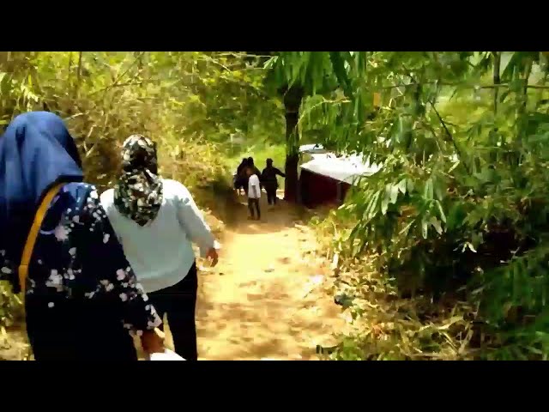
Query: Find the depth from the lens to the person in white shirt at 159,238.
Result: Approximately 406 cm.
